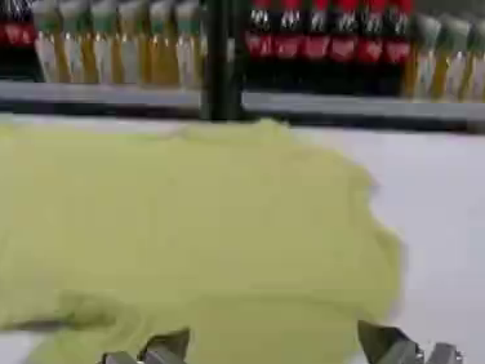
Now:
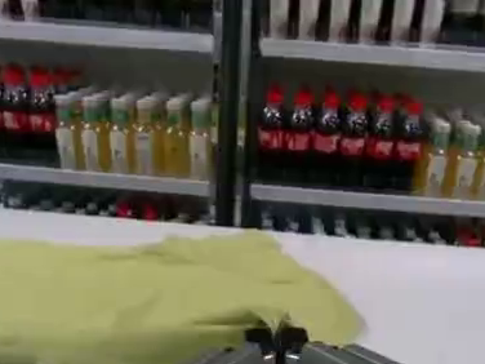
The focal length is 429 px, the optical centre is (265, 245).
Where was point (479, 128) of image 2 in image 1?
[468, 26]
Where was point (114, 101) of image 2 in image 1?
[94, 8]
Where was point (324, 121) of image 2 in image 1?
[313, 24]
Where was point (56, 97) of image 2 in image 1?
[31, 5]
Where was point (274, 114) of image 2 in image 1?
[262, 17]
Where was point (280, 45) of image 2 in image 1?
out of view
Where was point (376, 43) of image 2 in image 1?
out of view
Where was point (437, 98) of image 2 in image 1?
out of view
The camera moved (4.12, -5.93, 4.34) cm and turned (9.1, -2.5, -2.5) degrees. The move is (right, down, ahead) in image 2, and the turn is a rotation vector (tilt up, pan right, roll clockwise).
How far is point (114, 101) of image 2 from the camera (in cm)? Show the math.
In image 1: (94, 8)
Lens distortion: small
Without the rotation = (94, 8) rotated by (-9.1, 2.5, 2.5) degrees = (135, 87)
Shift in x = 135 - 114 = 21 px
Pixels from centre = 135 - 265 = -130 px
Depth = (focal length × move right - pixels from centre × move ahead) / shift = (429 × 4.12 - (-130) × 4.34) / 21 = (1767.48 - (-564.2)) / 21 = 2331.68 / 21 = 111.0 cm
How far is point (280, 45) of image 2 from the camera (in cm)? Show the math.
In image 1: out of view, so can't triangulate
Depth ≈ 101.8 cm
